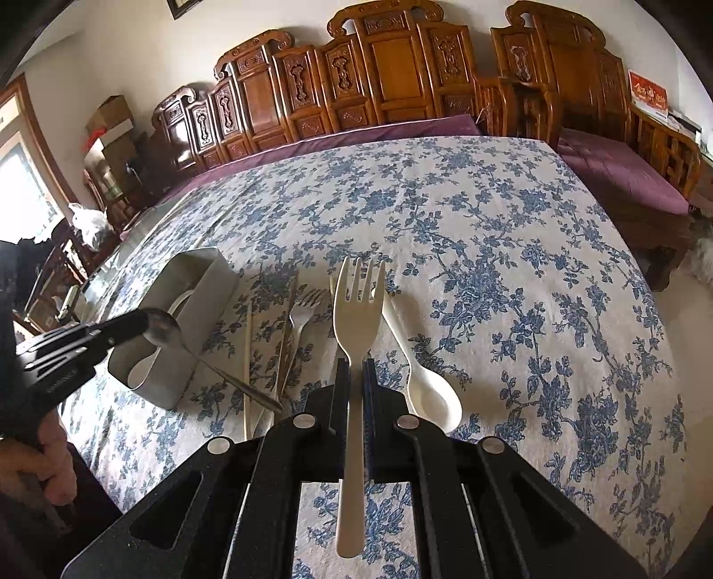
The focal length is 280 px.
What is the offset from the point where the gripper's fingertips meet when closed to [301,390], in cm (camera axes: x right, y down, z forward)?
(-4.7, 4.1, 9.7)

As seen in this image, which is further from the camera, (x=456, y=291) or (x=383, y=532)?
(x=456, y=291)

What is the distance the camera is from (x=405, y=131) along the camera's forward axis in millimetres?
896

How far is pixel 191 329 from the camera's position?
0.878 ft

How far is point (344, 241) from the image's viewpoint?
1.126ft

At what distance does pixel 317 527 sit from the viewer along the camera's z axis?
0.147 meters

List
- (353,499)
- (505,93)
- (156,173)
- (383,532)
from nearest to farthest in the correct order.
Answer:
(353,499)
(383,532)
(505,93)
(156,173)

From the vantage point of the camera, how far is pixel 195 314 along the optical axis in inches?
10.76

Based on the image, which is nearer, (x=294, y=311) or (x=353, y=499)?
(x=353, y=499)

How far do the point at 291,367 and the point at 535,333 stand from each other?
0.223 metres

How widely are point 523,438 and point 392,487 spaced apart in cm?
10.0

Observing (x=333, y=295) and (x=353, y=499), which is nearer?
(x=353, y=499)

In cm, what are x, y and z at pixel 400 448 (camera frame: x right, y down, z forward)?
(1.3, 4.3, 7.2)

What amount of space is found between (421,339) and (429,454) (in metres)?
0.170

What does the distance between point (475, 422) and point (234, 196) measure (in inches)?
25.68

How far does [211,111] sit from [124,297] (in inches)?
54.13

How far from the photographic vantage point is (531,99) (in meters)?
0.501

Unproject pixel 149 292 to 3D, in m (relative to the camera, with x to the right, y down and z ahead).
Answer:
(-0.293, -0.011, 0.311)

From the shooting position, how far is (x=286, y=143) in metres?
1.226

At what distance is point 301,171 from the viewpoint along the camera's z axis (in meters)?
0.552

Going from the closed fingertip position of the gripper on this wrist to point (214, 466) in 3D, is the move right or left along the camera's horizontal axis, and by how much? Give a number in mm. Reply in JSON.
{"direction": "left", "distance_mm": 39}

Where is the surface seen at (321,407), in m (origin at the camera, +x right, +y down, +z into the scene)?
(-0.011, 0.036, 0.088)

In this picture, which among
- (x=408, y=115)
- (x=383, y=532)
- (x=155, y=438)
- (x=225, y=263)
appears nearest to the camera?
(x=383, y=532)

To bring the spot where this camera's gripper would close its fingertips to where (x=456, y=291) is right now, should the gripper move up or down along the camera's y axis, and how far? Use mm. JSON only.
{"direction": "up", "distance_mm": 45}

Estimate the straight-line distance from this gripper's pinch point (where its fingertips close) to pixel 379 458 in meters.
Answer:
0.062

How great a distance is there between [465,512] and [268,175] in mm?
704

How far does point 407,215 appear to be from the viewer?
13.67 inches
